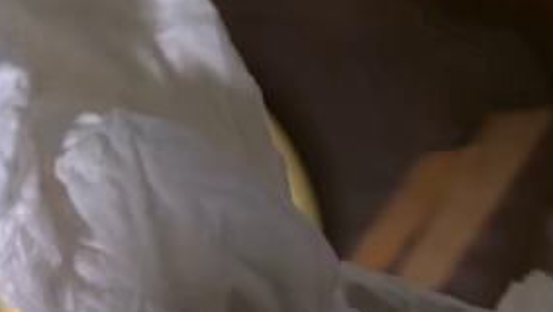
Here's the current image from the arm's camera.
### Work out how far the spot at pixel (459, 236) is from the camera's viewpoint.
26.2 centimeters

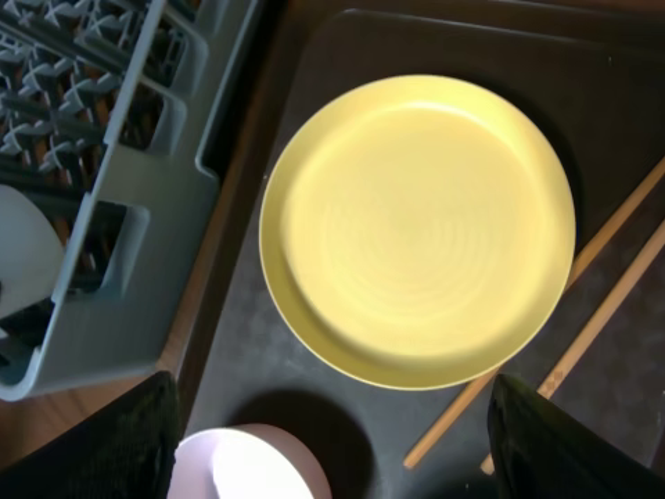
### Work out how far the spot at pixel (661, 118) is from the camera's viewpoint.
24.1 centimeters

